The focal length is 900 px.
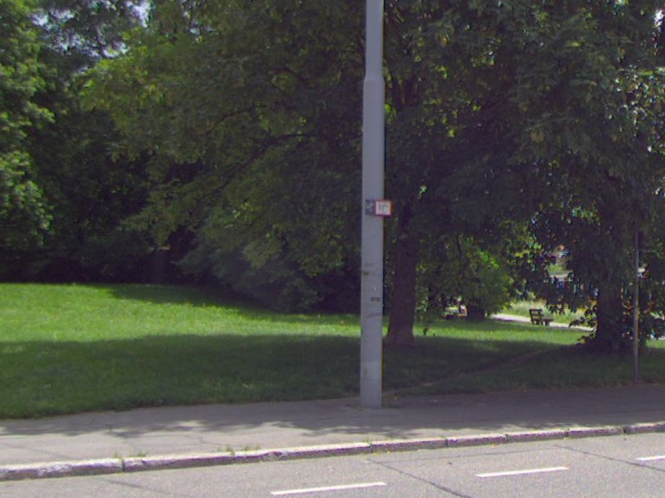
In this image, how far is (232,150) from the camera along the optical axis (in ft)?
63.6

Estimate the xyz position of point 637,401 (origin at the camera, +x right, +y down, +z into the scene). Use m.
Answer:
(4.42, 2.12, 12.58)

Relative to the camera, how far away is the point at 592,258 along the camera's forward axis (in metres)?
15.3

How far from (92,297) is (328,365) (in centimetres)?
1787

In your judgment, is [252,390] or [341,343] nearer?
[252,390]

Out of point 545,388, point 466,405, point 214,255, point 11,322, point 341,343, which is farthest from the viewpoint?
point 214,255

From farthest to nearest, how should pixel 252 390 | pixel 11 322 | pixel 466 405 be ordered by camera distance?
pixel 11 322
pixel 252 390
pixel 466 405

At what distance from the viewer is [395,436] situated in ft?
31.7

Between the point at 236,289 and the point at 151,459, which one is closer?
the point at 151,459

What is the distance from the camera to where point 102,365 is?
14.7 metres

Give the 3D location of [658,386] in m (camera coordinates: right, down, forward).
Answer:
(5.28, 2.14, 14.01)

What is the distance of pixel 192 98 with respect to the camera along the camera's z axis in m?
15.0

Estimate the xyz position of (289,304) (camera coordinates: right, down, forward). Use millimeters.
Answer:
(-1572, 2043, 34458)

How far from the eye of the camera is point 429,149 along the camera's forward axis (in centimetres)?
1540

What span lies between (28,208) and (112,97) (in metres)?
19.9

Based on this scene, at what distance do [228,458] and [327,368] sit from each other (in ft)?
20.5

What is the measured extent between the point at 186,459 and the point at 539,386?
6933 mm

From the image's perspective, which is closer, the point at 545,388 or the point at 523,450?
the point at 523,450

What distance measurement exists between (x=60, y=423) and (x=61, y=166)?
29810 mm

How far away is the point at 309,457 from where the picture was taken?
28.4 ft

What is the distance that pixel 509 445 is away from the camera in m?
9.47

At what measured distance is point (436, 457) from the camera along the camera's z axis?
8815mm

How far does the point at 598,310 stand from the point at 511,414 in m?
8.26
